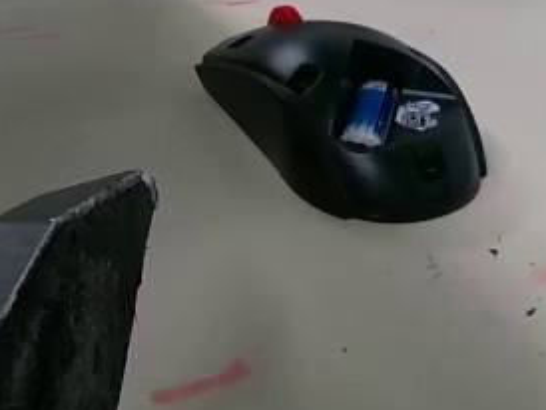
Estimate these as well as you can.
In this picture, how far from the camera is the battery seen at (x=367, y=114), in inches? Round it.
Depth: 8 in.
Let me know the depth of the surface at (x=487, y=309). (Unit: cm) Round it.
Around 17 cm.
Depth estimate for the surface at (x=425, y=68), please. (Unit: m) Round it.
The depth is 0.22 m.
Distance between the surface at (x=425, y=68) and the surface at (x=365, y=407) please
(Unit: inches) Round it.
approx 4 in
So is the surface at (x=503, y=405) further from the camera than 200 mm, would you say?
No.
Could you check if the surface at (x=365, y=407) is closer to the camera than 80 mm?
No.
